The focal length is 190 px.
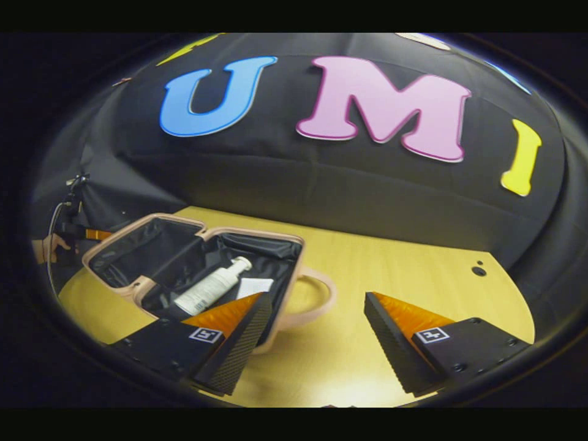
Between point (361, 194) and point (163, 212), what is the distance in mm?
716

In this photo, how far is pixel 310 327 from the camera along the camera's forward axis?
24.0 centimetres

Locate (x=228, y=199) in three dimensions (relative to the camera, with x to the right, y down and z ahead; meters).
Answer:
(-0.206, -0.077, 0.549)

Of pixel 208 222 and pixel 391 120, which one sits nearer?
pixel 391 120

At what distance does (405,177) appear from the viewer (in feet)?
1.158

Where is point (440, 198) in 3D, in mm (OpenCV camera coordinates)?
(358, -74, 349)

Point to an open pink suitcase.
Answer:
(136, 288)

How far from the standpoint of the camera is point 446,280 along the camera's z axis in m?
0.321

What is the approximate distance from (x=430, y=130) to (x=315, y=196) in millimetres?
348

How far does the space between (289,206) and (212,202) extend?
277 mm

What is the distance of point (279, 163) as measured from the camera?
1.388 feet

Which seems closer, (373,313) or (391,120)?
(373,313)

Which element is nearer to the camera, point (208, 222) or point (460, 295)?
point (460, 295)

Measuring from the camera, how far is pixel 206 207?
60.8 centimetres

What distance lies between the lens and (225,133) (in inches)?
15.70

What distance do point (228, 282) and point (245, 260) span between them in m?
0.076

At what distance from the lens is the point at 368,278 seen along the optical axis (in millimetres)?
353

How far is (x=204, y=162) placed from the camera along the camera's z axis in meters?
0.477

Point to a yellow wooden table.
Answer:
(414,269)
